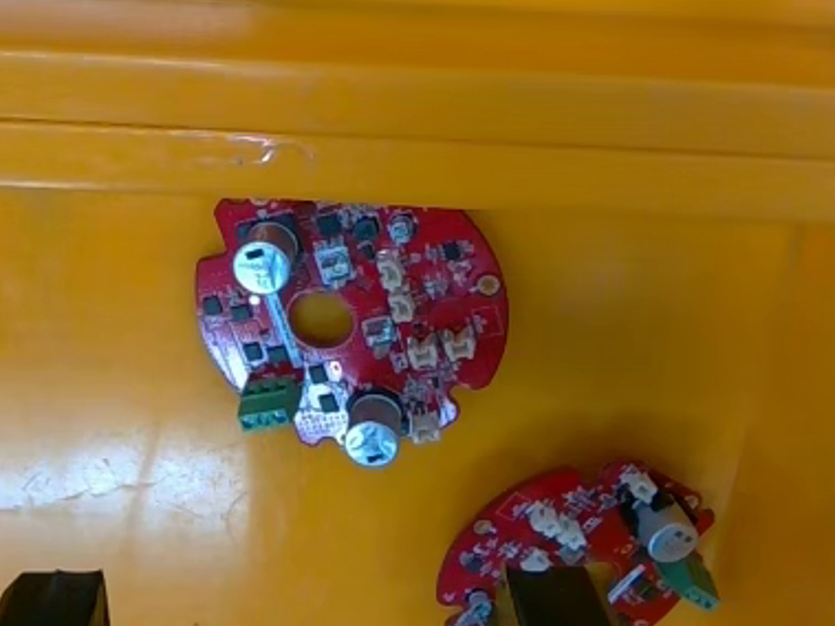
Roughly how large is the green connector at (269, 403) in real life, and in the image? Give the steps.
True size ≈ 1.7 cm
Opposite edges: (241, 403), (298, 403)
Size in pixels = 298 − 241 = 57 px
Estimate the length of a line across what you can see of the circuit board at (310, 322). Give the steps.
True size ≈ 9.1 cm
Opposite edges: (199, 322), (507, 322)
Size in pixels = 507 − 199 = 308 px
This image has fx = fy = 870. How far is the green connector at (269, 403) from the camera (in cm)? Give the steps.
Depth = focal length × true size ÷ size in pixels = 870 × 1.7 ÷ 57 = 25.9 cm
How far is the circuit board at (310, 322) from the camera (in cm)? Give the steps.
Depth = focal length × true size ÷ size in pixels = 870 × 9.1 ÷ 308 = 25.7 cm
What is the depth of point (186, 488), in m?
0.285
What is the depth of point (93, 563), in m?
0.296
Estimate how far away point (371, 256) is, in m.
0.245
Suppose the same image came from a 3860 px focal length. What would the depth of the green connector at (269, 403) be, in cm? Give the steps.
Depth = focal length × true size ÷ size in pixels = 3860 × 1.7 ÷ 57 = 115.1 cm
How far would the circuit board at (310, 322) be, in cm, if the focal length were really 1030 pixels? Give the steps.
Depth = focal length × true size ÷ size in pixels = 1030 × 9.1 ÷ 308 = 30.4 cm
